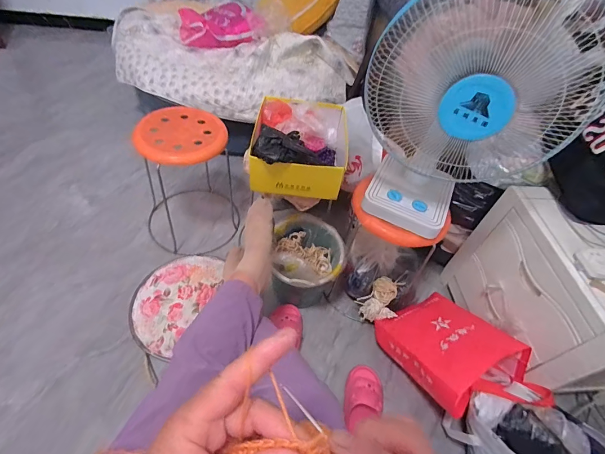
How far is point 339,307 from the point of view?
120.7cm

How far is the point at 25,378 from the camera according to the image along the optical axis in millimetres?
985

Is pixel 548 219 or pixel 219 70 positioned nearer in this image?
pixel 548 219

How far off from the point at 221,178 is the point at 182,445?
1430 millimetres

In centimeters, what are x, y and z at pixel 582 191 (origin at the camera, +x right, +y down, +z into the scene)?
(76.3, -9.8, 92.8)

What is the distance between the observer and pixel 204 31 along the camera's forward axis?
1597mm

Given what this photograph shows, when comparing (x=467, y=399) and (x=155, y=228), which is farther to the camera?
(x=155, y=228)

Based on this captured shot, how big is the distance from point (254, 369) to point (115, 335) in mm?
1072

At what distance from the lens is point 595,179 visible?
2.937 ft

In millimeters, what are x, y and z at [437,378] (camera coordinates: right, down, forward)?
(350, 392, 883)

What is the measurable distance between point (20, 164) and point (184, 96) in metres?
0.82

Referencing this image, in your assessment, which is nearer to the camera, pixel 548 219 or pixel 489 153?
pixel 548 219

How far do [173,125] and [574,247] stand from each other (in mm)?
1195

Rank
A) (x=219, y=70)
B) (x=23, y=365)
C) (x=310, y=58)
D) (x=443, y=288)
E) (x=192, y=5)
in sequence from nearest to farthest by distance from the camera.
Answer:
(x=23, y=365) < (x=443, y=288) < (x=219, y=70) < (x=310, y=58) < (x=192, y=5)

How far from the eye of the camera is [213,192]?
5.039ft

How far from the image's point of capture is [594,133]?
0.89 m

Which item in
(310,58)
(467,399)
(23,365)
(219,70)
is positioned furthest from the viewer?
(310,58)

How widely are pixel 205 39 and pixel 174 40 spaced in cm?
16.7

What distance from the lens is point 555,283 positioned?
0.86 m

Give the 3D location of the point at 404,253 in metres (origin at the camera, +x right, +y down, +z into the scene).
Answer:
(0.368, 0.095, 1.234)

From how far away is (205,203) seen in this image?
1.49 m

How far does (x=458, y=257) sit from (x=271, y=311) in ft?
2.34

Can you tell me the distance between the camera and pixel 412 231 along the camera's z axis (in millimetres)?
917
